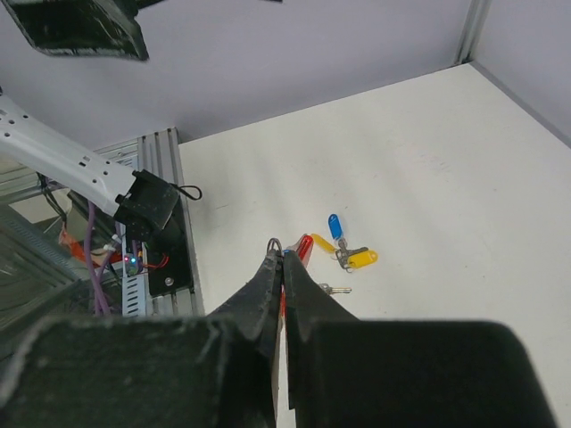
Question: From the camera's point of view, which is nearer: the surface at (128, 189) or the surface at (184, 85)?
Answer: the surface at (128, 189)

Question: In this picture, how far from the camera is the surface at (467, 218)? Round it.
Answer: 57 cm

Question: What is the distance between the camera and the surface at (117, 167)? Round it.
Answer: 48 cm

Question: Which sits further from the lens, the surface at (29, 139) or the surface at (0, 218)?
Answer: the surface at (0, 218)

Question: Quick check: how far is the surface at (184, 85) from the surface at (29, 139)? Round it.
Answer: 37 cm

Question: need distance the surface at (128, 189) to the surface at (117, 167)
Round it.
Answer: 3 cm

